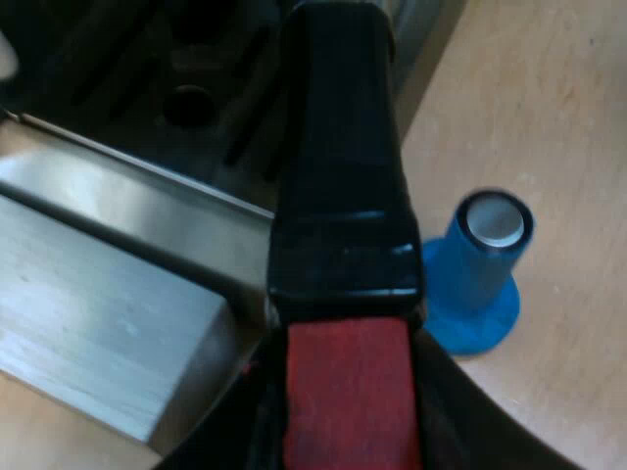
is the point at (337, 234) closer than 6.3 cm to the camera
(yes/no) No.
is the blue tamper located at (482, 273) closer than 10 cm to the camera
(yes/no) No.
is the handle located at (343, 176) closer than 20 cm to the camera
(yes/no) Yes.
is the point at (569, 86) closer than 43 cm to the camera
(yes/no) Yes.
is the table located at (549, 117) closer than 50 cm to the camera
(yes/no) Yes.
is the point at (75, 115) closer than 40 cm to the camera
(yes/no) Yes.
